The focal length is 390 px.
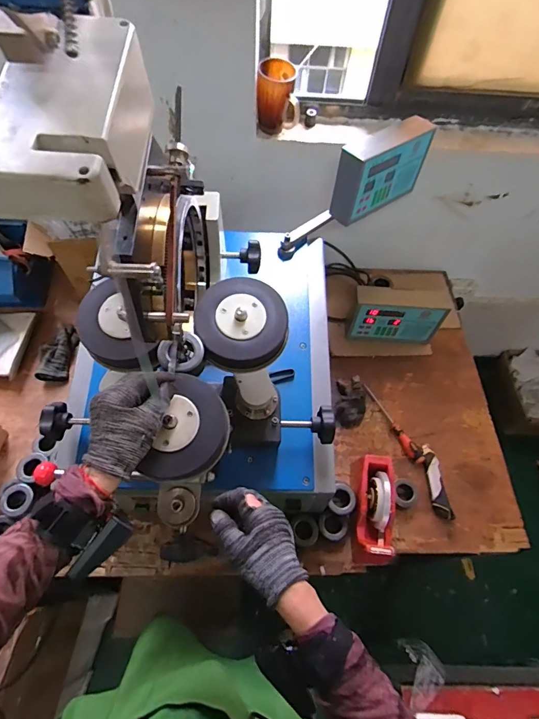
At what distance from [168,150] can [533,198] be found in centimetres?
94.5

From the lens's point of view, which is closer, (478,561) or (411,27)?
(411,27)

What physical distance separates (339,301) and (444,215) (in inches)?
13.70

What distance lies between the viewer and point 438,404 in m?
0.978

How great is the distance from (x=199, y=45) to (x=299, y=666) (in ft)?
3.172

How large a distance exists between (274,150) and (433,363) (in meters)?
0.671

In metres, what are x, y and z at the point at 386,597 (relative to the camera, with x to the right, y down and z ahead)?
(0.377, 0.765, 1.261)

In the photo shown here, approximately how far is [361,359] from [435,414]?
0.737ft

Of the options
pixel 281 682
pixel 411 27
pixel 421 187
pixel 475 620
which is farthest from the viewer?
pixel 475 620

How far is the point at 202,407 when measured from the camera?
19.88 inches

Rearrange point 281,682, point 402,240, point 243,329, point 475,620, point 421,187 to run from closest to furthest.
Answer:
point 281,682, point 243,329, point 421,187, point 402,240, point 475,620

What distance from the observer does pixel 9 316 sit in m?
1.005

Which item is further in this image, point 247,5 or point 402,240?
point 402,240

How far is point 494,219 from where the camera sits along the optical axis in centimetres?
104.2

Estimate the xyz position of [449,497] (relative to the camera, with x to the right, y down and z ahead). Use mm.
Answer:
(391, 301, 852)

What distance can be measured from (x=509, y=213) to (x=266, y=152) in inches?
25.82

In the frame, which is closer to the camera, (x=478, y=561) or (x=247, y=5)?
(x=247, y=5)

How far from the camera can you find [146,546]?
790 millimetres

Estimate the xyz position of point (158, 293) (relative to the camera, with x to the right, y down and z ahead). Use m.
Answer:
(-0.134, -0.080, 0.474)

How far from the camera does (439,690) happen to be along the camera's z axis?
0.671m

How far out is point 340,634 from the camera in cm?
38.4

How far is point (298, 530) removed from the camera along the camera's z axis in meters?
0.783

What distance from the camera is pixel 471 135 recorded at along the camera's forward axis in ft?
2.935
